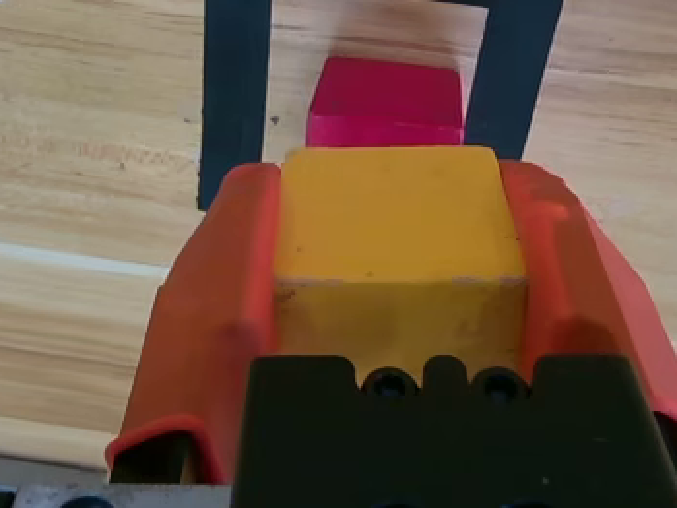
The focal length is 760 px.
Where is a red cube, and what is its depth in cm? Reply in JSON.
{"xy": [383, 99], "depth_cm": 20.3}
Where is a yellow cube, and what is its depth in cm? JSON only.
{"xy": [400, 222], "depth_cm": 13.0}
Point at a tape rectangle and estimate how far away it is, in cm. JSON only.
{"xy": [235, 53], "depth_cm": 23.0}
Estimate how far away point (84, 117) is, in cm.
24.5
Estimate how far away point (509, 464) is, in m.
0.07
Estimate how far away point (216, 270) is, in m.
0.11
